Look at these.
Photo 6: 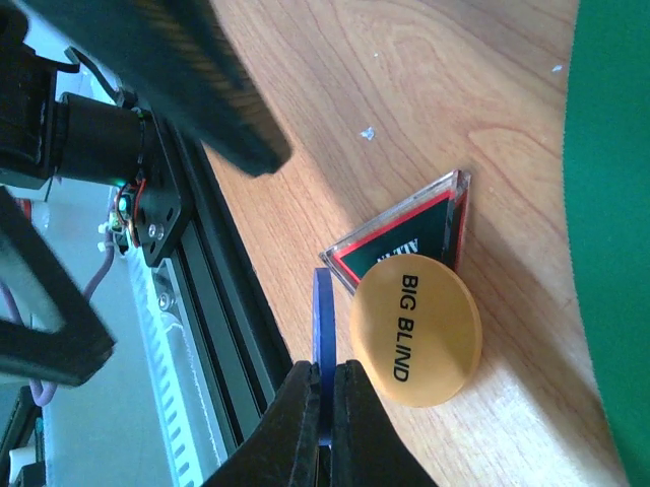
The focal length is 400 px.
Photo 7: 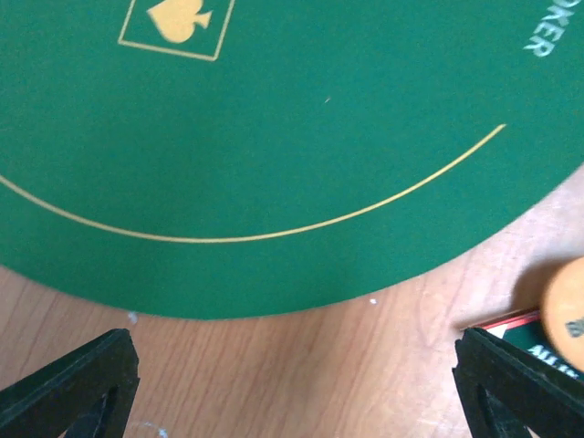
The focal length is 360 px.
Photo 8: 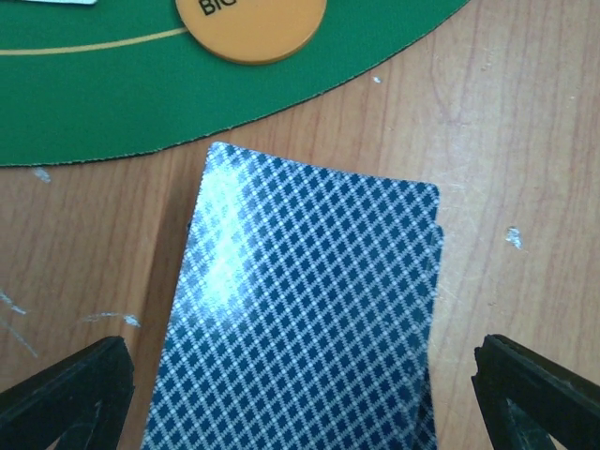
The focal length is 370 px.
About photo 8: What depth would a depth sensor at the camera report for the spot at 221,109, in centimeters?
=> ~11.7 cm
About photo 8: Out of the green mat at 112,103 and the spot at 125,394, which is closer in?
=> The spot at 125,394
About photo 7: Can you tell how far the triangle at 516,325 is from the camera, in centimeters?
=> ~14.9 cm
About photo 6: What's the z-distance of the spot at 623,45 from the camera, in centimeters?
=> ~10.2 cm
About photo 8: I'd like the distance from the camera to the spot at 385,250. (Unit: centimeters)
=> ~9.1 cm
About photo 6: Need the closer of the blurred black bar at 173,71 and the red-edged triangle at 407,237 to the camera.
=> The blurred black bar
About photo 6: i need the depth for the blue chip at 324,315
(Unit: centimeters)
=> ~9.3 cm
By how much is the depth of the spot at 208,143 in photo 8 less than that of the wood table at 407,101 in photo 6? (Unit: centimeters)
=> 3.4 cm
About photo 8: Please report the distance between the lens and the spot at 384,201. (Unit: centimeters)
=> ~9.2 cm
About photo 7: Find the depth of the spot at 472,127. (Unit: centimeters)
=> ~16.4 cm
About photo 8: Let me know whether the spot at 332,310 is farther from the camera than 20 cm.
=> No
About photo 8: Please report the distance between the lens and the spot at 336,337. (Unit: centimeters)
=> ~8.8 cm
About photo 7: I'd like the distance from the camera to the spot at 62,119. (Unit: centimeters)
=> ~18.4 cm
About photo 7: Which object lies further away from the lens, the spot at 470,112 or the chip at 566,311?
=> The spot at 470,112
